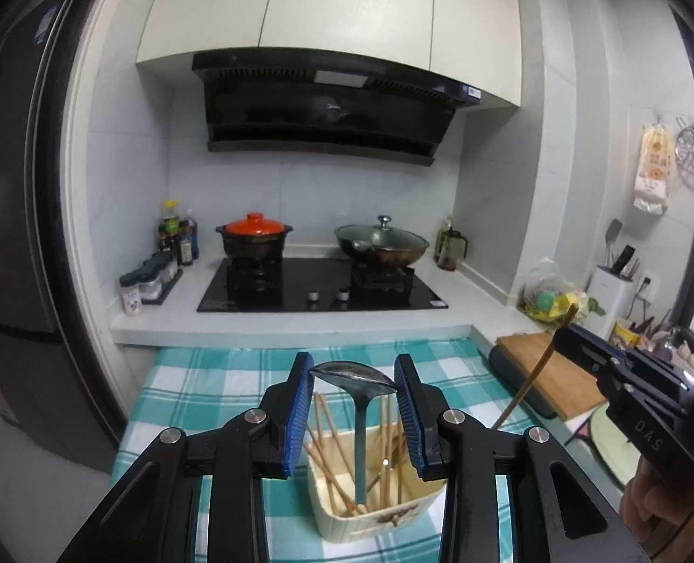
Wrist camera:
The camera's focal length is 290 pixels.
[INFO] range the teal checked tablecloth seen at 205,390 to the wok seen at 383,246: 0.609 m
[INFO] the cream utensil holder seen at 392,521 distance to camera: 0.252 m
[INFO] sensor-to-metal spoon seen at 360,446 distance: 0.103 m
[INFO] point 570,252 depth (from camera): 0.800 m
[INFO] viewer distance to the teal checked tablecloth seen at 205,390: 0.528 m
